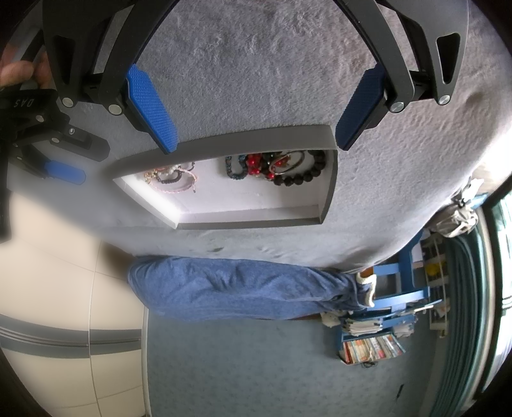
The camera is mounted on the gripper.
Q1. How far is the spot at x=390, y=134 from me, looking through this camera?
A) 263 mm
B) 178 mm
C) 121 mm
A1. B) 178 mm

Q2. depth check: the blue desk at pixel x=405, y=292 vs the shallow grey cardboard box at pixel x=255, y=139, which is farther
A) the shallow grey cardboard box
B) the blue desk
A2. B) the blue desk

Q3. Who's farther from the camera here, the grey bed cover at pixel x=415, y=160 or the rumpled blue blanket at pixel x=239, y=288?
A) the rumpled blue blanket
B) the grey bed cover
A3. A) the rumpled blue blanket

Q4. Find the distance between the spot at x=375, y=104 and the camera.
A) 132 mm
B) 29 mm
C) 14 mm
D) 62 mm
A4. D) 62 mm

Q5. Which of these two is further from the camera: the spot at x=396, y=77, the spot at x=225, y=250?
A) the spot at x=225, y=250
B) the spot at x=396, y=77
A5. A) the spot at x=225, y=250

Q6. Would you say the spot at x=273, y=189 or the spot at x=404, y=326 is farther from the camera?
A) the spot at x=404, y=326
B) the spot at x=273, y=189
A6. A) the spot at x=404, y=326

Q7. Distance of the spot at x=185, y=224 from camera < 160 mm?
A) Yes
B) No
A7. B) No

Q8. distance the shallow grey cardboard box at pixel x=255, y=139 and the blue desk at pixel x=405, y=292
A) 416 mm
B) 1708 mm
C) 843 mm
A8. B) 1708 mm

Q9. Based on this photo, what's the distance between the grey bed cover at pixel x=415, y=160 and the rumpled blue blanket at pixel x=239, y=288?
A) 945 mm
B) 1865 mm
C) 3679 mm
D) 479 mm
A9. A) 945 mm

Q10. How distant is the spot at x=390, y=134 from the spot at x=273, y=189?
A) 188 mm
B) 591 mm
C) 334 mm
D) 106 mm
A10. A) 188 mm

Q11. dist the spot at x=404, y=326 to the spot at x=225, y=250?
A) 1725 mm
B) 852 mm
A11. A) 1725 mm

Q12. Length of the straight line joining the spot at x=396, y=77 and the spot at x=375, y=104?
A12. 18 mm.

